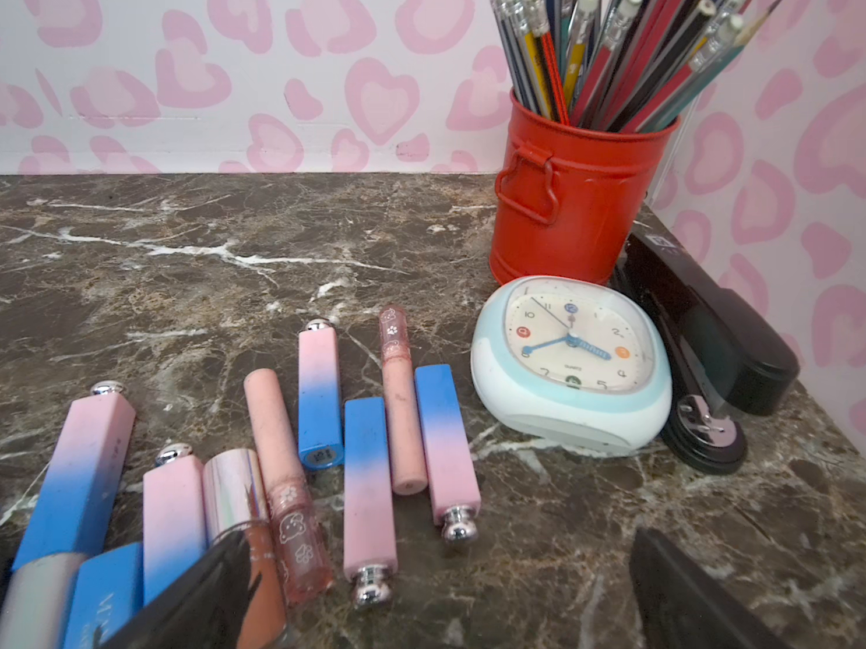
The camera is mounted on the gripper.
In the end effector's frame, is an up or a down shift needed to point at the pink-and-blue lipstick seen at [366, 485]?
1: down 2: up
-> 1
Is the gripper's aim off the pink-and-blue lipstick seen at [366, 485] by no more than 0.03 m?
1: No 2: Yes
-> 1
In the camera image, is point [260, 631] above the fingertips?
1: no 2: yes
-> 1
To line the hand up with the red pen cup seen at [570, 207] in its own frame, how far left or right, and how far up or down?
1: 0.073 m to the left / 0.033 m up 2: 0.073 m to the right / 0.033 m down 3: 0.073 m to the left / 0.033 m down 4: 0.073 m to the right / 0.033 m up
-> 4
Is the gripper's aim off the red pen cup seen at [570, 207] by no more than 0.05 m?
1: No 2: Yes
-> 1
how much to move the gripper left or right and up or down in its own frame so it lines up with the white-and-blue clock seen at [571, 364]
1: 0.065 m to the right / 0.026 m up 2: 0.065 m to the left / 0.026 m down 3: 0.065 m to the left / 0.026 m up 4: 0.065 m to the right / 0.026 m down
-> 4
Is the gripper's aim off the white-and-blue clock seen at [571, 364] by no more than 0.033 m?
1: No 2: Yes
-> 1
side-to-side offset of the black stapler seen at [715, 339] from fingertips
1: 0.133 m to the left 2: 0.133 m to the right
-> 2
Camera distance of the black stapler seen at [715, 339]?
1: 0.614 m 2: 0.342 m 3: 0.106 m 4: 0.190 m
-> 4
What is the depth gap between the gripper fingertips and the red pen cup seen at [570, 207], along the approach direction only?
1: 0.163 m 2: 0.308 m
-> 1
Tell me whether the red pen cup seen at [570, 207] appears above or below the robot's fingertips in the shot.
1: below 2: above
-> 2
